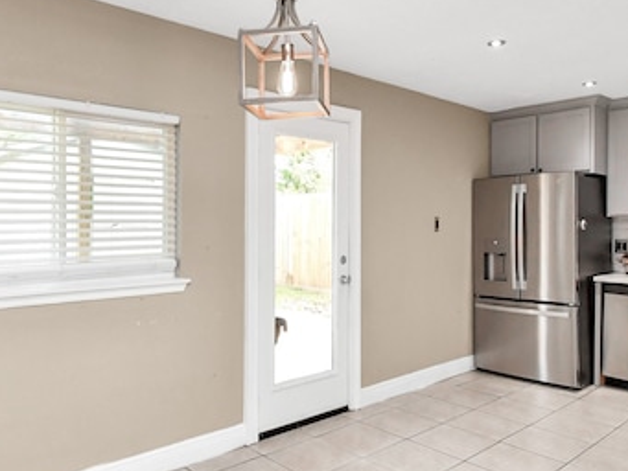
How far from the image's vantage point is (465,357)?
5.22m

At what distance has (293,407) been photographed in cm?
380

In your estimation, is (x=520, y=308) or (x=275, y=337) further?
(x=520, y=308)

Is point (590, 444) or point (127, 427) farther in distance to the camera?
point (590, 444)

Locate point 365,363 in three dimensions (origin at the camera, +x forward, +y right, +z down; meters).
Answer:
(4.27, 0.38, 0.95)

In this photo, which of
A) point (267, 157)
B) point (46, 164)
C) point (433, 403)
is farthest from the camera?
point (433, 403)

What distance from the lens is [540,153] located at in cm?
510

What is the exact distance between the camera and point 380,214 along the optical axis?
14.2 ft

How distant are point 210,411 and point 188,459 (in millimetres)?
274

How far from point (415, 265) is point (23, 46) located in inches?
128

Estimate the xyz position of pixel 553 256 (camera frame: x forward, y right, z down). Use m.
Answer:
(4.75, 2.00, 0.17)

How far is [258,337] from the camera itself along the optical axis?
11.5 feet

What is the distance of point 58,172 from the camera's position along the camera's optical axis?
105 inches

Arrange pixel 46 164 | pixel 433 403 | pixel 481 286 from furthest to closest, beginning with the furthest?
pixel 481 286 → pixel 433 403 → pixel 46 164

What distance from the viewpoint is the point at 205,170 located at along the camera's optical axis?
126 inches

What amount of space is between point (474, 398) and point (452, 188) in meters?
1.78

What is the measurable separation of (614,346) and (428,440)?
212 cm

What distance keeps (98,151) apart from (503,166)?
3.88 meters

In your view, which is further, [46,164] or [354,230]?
[354,230]

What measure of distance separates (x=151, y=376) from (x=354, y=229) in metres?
1.80

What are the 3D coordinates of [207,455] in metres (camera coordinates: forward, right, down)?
(3.27, -0.62, 1.26)

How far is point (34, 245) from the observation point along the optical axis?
2630 mm

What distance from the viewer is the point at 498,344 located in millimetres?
5113
